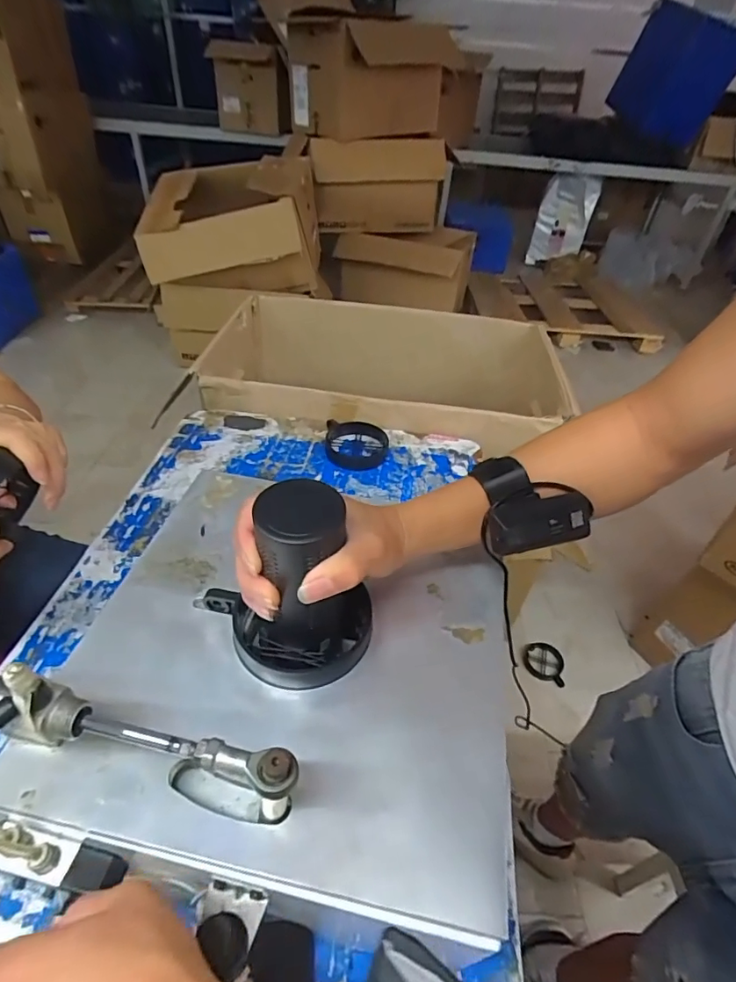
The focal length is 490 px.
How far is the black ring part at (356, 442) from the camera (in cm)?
78.8
